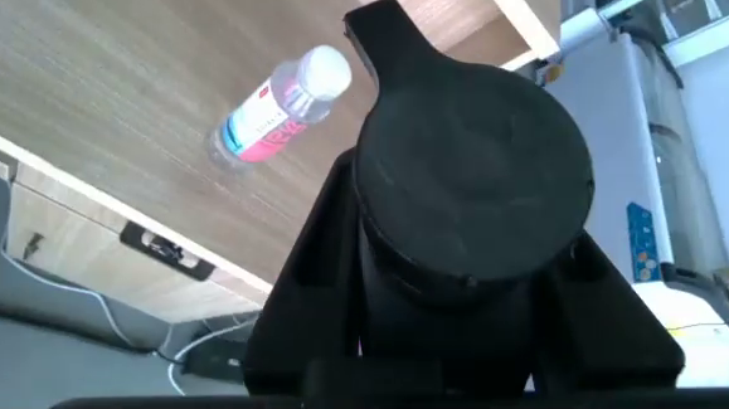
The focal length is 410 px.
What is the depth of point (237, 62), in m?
0.468
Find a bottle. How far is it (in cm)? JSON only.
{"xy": [288, 105], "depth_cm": 32.5}
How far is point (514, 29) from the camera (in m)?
0.602
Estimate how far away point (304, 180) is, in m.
0.489
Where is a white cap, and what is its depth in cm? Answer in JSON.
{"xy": [325, 74], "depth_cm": 30.8}
